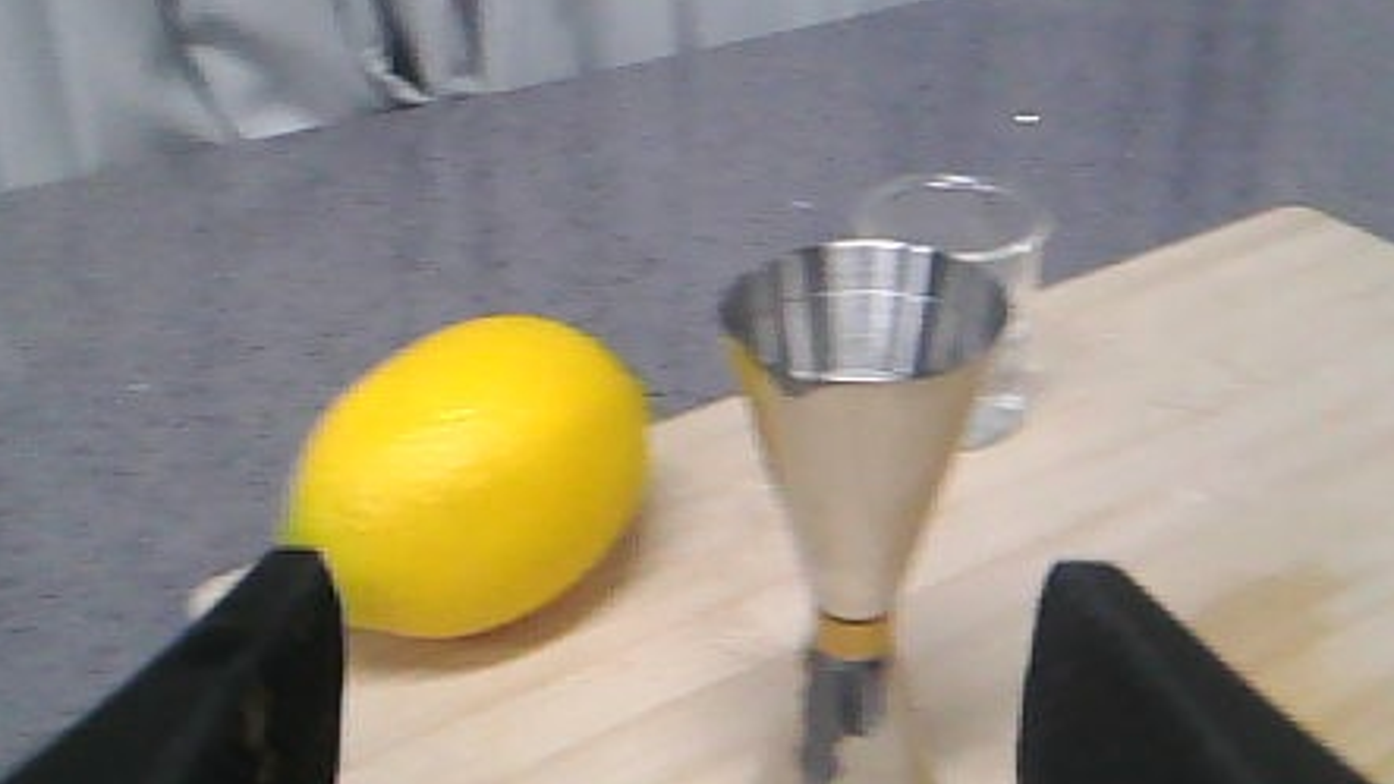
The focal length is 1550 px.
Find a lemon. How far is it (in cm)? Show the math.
Location: (473, 473)
Edges: (386, 363), (562, 592)
Apparent span = sqrt((562 - 386)^2 + (592 - 363)^2) = 289 px
Physical span: about 6.4 cm
Depth = focal length * physical span / apparent span = 1550 * 6.4 / 289 = 34.3 cm
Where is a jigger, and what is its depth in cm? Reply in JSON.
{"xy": [857, 338], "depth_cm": 26.5}
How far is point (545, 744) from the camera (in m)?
0.33
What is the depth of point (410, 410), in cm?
33.4
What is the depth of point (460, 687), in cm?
34.3
